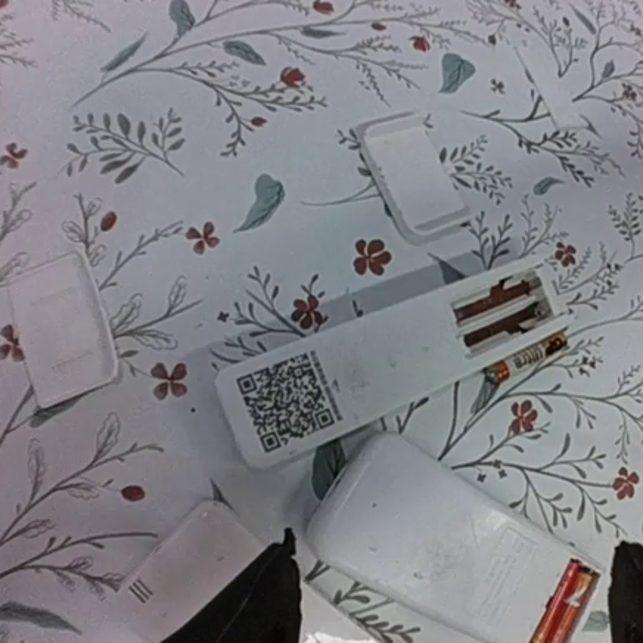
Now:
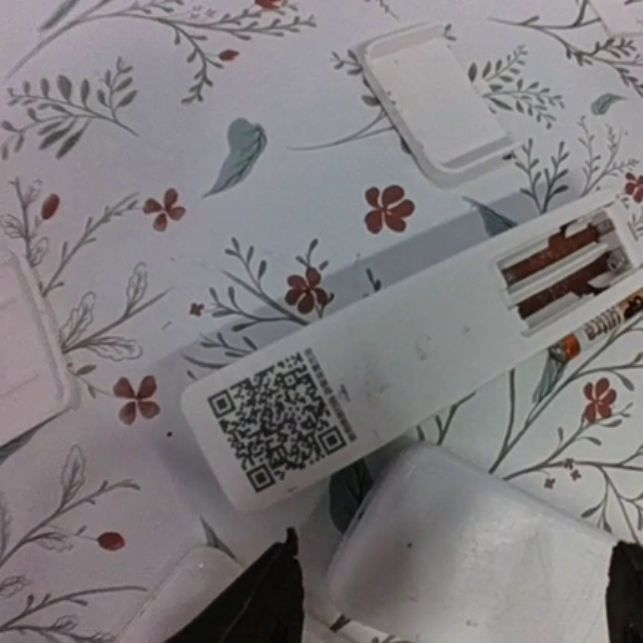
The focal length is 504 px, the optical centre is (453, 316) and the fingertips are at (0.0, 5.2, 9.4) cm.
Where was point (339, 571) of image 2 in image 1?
[318, 525]
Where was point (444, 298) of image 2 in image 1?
[411, 325]
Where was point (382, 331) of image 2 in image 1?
[365, 344]
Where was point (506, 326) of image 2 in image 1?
[454, 350]
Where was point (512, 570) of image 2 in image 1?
[452, 539]
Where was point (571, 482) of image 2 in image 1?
[498, 479]
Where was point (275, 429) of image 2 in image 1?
[284, 406]
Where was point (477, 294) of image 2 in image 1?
[434, 324]
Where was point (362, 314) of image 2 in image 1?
[350, 331]
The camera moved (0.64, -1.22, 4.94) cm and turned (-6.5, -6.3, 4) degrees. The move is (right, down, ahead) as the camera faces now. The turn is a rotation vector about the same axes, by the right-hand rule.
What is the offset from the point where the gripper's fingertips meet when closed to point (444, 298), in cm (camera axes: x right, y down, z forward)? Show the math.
Same point in image 1: (411, 325)
Lens distortion: small
With the camera's turn undone = (411, 325) rotated by (6.5, 6.3, -4) degrees = (465, 269)
Parallax in y = 269 - 298 = -29 px
Pixels from centre = 269 - 316 = -47 px
Depth = (focal length * move down - pixels from centre * move ahead) / parallax = (504 * (-1.22) - (-47) * 4.94) / (-29) = (-614.88 - (-232.18)) / (-29) = -382.7 / (-29) = 13.2 cm
Right of the camera = (x - centre x) * depth / focal length = (444 - 453) * 13.2 / 504 = -0.2 cm
Down from the camera = (y - centre y) * depth / focal length = (298 - 316) * 13.2 / 504 = -0.5 cm
Offset = (right, down, depth) - fingertips = (-0.2, -0.5, 13.2) - (0.0, 5.2, 9.4) = (-0.2, -5.7, 3.8) cm
If I closed now, would that point be between the fingertips? no
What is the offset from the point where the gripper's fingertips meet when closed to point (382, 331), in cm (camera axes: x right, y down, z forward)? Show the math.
Same point in image 1: (365, 344)
Lens distortion: small
With the camera's turn undone = (365, 344) rotated by (6.5, 6.3, -4) degrees = (421, 291)
Parallax in y = 291 - 331 = -40 px
Pixels from centre = 291 - 316 = -25 px
Depth = (focal length * move down - pixels from centre * move ahead) / parallax = (504 * (-1.22) - (-25) * 4.94) / (-40) = (-614.88 - (-123.5)) / (-40) = -491.38 / (-40) = 12.3 cm
Right of the camera = (x - centre x) * depth / focal length = (382 - 453) * 12.3 / 504 = -1.7 cm
Down from the camera = (y - centre y) * depth / focal length = (331 - 316) * 12.3 / 504 = 0.4 cm
Offset = (right, down, depth) - fingertips = (-1.7, 0.4, 12.3) - (0.0, 5.2, 9.4) = (-1.7, -4.8, 2.9) cm
If I closed now, would that point be between the fingertips? no
